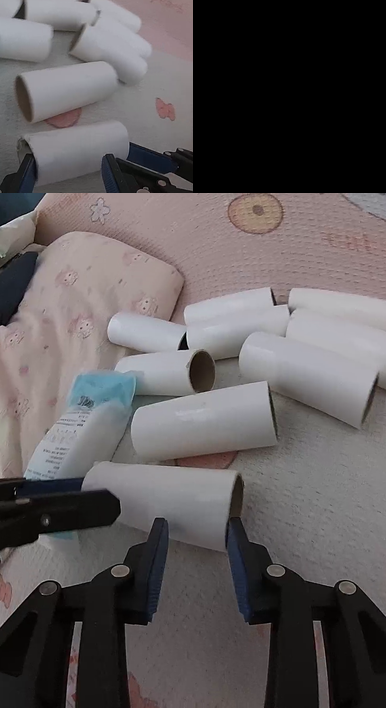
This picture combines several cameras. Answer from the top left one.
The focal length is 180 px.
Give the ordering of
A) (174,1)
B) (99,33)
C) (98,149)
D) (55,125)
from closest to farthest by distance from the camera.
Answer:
1. (98,149)
2. (55,125)
3. (99,33)
4. (174,1)

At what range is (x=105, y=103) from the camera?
229mm

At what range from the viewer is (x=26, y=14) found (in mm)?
176

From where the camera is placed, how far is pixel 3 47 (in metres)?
0.150

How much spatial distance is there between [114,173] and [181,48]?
1.503 ft

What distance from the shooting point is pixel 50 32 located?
0.170 meters

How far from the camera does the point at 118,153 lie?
0.159m

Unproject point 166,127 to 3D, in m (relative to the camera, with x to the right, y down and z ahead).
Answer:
(0.116, 0.048, 0.283)

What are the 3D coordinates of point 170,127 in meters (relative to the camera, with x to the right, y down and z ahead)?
(0.126, 0.050, 0.289)

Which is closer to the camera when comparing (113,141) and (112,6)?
(113,141)

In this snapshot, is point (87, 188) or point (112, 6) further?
point (112, 6)

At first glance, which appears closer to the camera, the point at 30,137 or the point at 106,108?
the point at 30,137

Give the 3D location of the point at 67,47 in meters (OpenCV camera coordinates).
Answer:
(-0.036, -0.065, 0.232)

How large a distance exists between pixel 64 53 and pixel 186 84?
0.308 meters

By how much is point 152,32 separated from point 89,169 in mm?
355

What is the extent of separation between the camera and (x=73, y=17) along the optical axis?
21.4 centimetres

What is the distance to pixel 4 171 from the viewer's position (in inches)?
5.15

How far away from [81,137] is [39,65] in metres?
0.102

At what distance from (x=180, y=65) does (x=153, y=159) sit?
331 mm

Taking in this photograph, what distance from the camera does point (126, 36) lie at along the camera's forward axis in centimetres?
25.1

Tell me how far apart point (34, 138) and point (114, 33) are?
18.3 cm

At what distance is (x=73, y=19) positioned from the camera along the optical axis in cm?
21.6

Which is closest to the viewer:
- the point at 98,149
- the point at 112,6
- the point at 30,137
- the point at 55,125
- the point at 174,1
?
the point at 30,137
